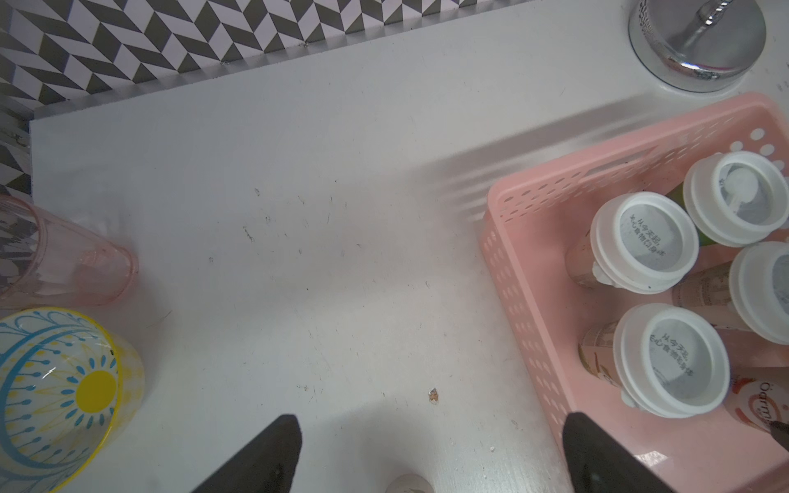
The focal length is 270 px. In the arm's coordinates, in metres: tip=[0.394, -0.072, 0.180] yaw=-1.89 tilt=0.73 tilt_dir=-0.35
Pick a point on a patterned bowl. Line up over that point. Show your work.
Patterned bowl: at (88, 381)
Going straight down, the gripper lands at: (409, 368)
Offset right in the picture ≈ -0.269 m
Offset up in the picture ≈ -0.007 m
Picture right, in the arm's axes = (cos(yaw), sin(yaw)) = (cos(-1.89), sin(-1.89)) = (-0.314, -0.949)
Picture up, in the arm's axes = (-sin(yaw), cos(yaw)) = (0.949, -0.314)
Move = offset right × picture right + offset up × picture up = -0.269 × (-0.314, -0.949) + (-0.007) × (0.949, -0.314) = (0.078, 0.257) m
Target = tip + move = (0.394, -0.072) + (0.078, 0.257) = (0.472, 0.185) m
Distance to move = √(0.078² + 0.257²) = 0.269 m
Lined up already (within 0.02 m)? 0.269 ≥ 0.02, so no
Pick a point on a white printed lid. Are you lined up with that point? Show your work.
White printed lid: at (645, 238)
Going straight down, the gripper lands at: (409, 368)
Offset right in the picture ≈ 0.180 m
Offset up in the picture ≈ 0.095 m
Picture right, in the arm's axes = (cos(yaw), sin(yaw)) = (cos(-1.89), sin(-1.89)) = (-0.314, -0.949)
Picture up, in the arm's axes = (-sin(yaw), cos(yaw)) = (0.949, -0.314)
Move = offset right × picture right + offset up × picture up = 0.180 × (-0.314, -0.949) + 0.095 × (0.949, -0.314) = (0.034, -0.201) m
Target = tip + move = (0.394, -0.072) + (0.034, -0.201) = (0.428, -0.273) m
Distance to move = √(0.034² + (-0.201)²) = 0.204 m
Lined up (within 0.02 m)? 0.204 ≥ 0.02, so no
